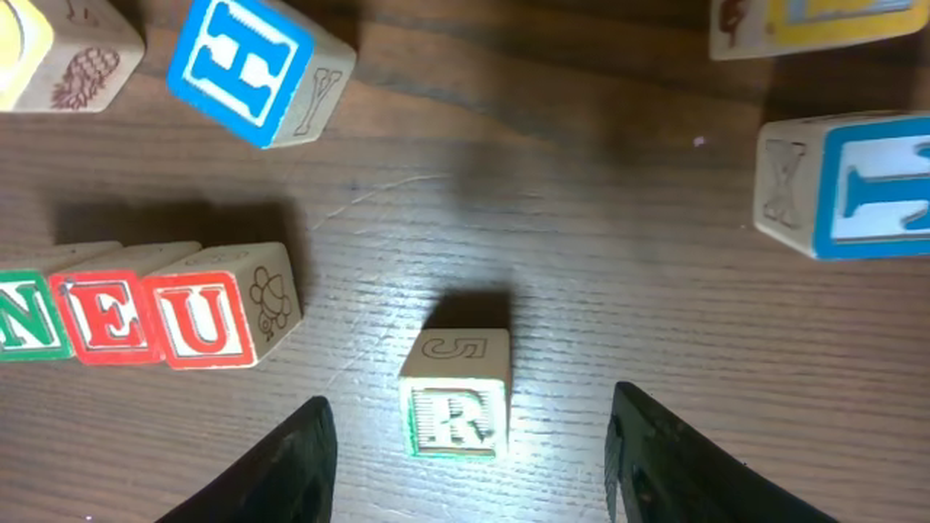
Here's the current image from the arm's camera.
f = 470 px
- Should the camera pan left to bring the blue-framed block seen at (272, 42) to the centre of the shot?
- Yes
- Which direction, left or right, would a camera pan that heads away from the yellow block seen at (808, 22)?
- Left
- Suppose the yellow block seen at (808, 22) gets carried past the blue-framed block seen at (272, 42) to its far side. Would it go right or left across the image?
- Left
